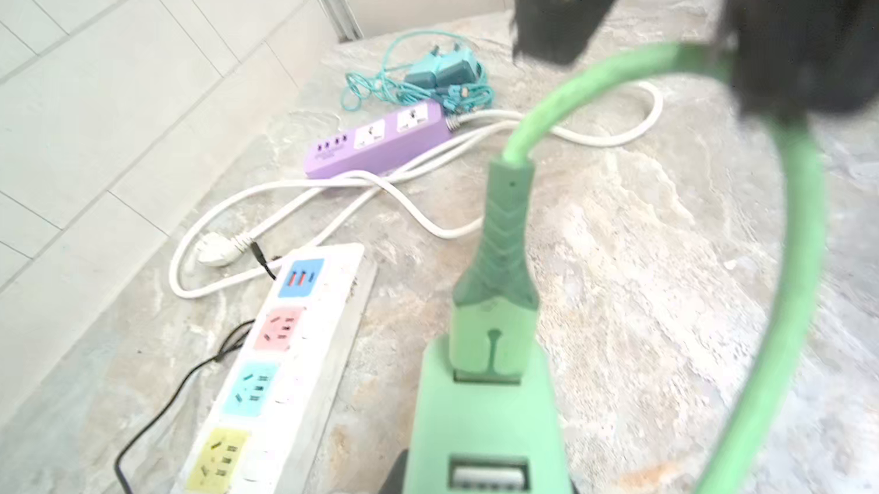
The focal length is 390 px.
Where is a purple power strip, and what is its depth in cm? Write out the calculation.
Position in the image: (379, 145)
Opposite edges: (307, 174), (445, 121)
Span in pixels = sqrt((445 - 307)^2 + (174 - 121)^2) = 148 px
True span ≈ 15.7 cm
Distance from the camera = focal length * true span / span in pixels = 390 * 15.7 / 148 = 41.4 cm
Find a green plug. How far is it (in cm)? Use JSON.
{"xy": [495, 299], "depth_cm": 6.2}
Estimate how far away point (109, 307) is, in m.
0.447
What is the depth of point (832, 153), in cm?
26.3
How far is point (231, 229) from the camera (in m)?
0.458
